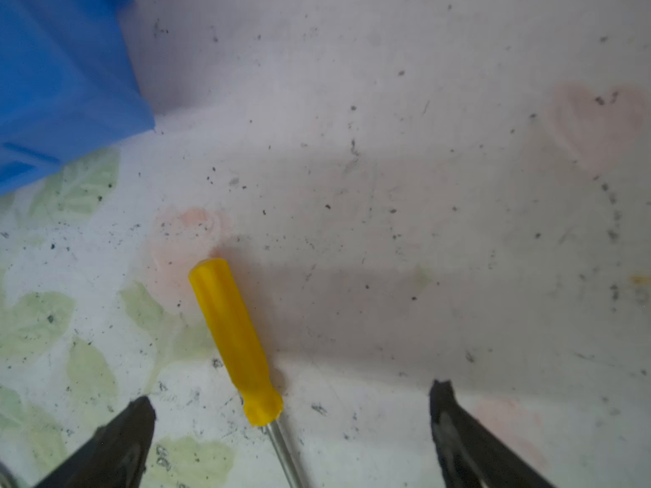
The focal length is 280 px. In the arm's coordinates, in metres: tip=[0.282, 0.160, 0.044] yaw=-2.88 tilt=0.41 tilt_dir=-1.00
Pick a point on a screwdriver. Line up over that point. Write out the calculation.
Screwdriver: pixel (211, 279)
Spot straight below the gripper: (299, 360)
Error right in the image ≈ -0.033 m
Error up in the image ≈ 0.037 m
Image right, in the arm's axes = (cos(yaw), sin(yaw)) = (cos(-2.88), sin(-2.88)) = (-0.966, -0.259)
Image up, in the arm's axes = (-sin(yaw), cos(yaw)) = (0.259, -0.966)
Move = error right · image right + error up · image up = -0.033 · (-0.966, -0.259) + 0.037 · (0.259, -0.966) = (0.041, -0.027) m
New position = tip + move = (0.282, 0.160) + (0.041, -0.027) = (0.323, 0.133) m
Distance to move = √(0.041² + (-0.027)²) = 0.049 m
Lined up before the move (within 0.02 m)? 0.049 ≥ 0.02, so no
